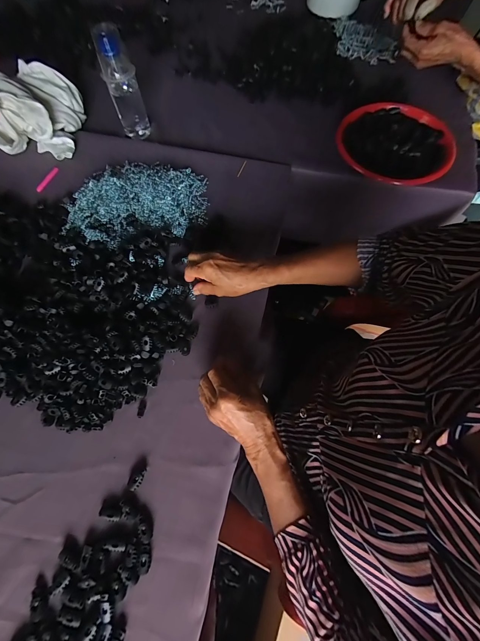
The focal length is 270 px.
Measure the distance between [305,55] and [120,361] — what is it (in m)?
0.86

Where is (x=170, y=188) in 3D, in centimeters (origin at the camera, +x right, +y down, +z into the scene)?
(-13.5, -25.3, 49.6)

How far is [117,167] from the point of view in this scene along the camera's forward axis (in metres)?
0.53

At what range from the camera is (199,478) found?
14.87 inches

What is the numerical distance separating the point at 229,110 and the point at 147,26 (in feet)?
1.40

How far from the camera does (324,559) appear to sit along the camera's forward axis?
301 mm

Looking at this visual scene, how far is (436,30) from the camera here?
52.2 cm

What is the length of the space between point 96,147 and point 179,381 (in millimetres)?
534

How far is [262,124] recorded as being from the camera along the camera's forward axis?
0.60m

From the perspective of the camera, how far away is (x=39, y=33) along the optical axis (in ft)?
2.22

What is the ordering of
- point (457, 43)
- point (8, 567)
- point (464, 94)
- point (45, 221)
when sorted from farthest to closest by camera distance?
point (464, 94)
point (457, 43)
point (45, 221)
point (8, 567)

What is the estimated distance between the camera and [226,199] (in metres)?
0.53

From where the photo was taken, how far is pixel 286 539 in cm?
31.5

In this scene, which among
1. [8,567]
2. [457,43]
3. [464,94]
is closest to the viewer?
[8,567]

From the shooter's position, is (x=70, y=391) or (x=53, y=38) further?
(x=53, y=38)

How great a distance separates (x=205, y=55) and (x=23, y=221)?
0.65 m

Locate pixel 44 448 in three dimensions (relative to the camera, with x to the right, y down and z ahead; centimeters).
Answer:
(-27.3, 17.5, 37.3)

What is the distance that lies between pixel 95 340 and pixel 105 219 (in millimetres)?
243

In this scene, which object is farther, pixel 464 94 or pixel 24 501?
pixel 464 94

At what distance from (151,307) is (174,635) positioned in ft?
1.31

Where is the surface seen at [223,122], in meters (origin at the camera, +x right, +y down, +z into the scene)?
(-0.041, -0.447, 0.587)

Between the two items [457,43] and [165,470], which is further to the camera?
[457,43]

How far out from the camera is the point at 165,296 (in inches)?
17.41
